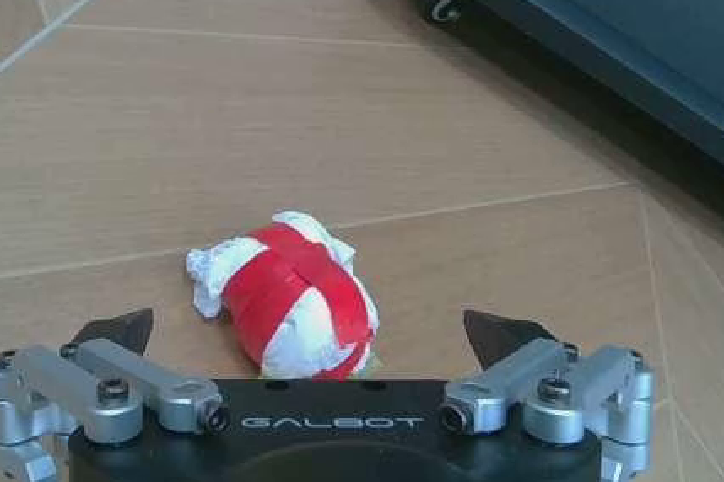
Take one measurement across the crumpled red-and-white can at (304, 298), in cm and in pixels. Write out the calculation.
Actual span ≈ 5.2 cm
Edge pixels: (233, 329), (357, 276)
Apparent span = sqrt((357 - 233)^2 + (329 - 276)^2) = 135 px
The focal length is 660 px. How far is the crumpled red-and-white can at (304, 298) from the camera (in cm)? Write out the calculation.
Depth = focal length * actual span / apparent span = 660 * 5.2 / 135 = 25.4 cm
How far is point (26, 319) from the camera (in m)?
0.24
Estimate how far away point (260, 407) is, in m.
0.13
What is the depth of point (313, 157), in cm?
35.9
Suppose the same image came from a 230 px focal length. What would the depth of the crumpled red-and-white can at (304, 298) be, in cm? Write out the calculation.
Depth = focal length * actual span / apparent span = 230 * 5.2 / 135 = 8.9 cm
